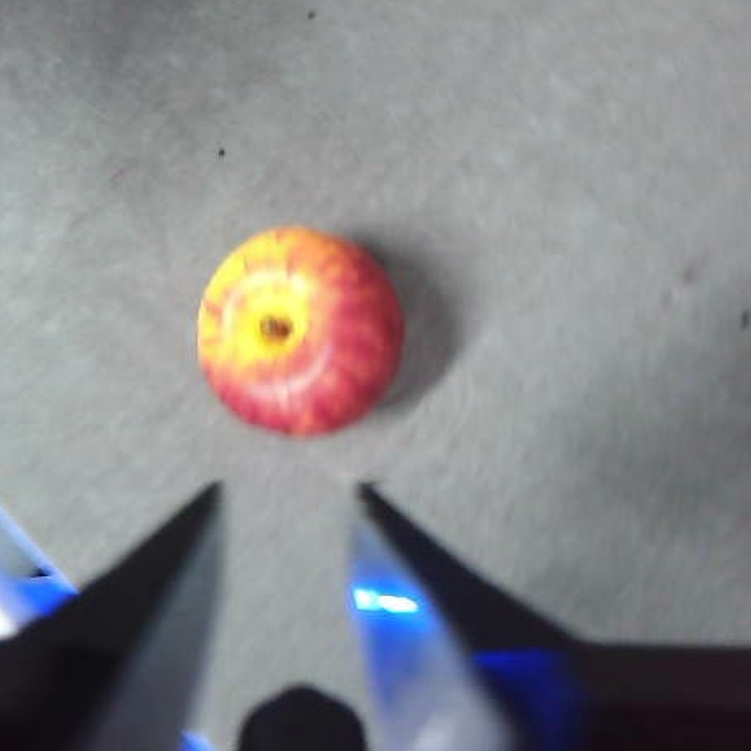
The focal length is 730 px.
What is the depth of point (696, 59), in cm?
28.7
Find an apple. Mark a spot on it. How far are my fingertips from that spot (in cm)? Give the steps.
Where the fingertips would meet: at (291, 498), depth ≈ 13.4 cm
Apple: at (299, 332), depth ≈ 24.9 cm
Forward = object depth - fingertip depth = 24.9 - 13.4 = 11.5 cm
Right of the fingertips ≈ 0.3 cm
Down from the fingertips ≈ -3.4 cm
Distance = sqrt(forward^2 + right^2 + down^2) = sqrt(11.5^2 + 0.3^2 + (-3.4)^2) = 12.0 cm
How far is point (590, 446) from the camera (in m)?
0.276
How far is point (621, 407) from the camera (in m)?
0.276
